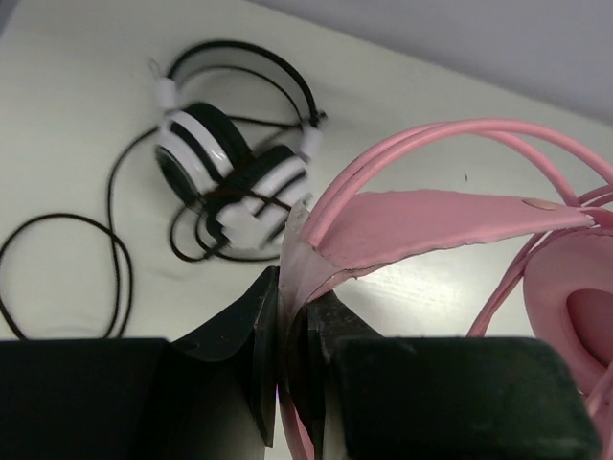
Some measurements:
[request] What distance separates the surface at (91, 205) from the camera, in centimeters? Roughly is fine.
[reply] Roughly 35 centimetres
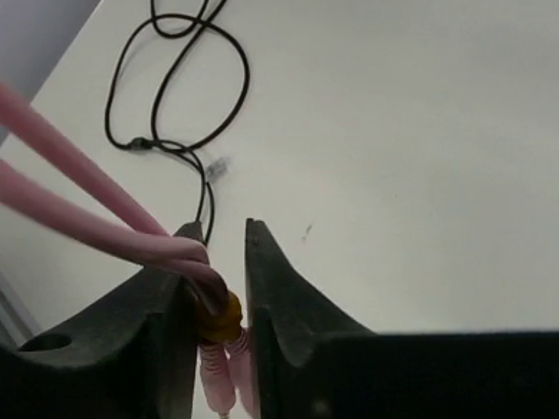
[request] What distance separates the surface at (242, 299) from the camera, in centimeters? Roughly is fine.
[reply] Roughly 39 centimetres
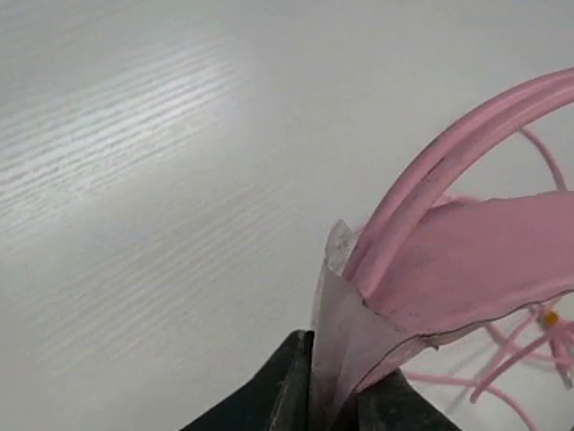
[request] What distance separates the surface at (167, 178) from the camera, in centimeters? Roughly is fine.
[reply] Roughly 36 centimetres
